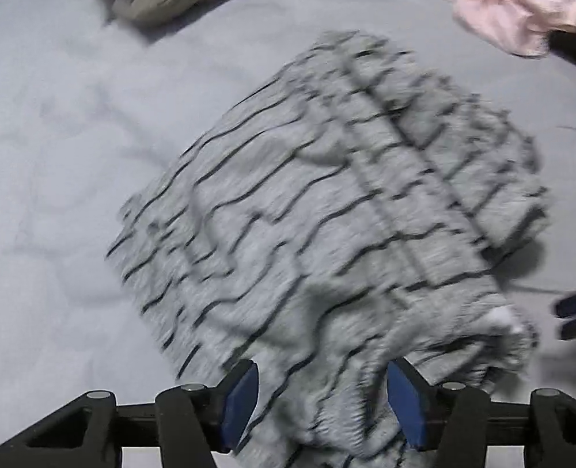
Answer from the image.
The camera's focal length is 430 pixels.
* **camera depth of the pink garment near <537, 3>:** 37.9 cm
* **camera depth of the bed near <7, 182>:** 39.6 cm
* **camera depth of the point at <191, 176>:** 27.3 cm
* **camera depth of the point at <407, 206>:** 21.7 cm
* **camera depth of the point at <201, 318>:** 23.1 cm
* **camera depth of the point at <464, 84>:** 39.3 cm
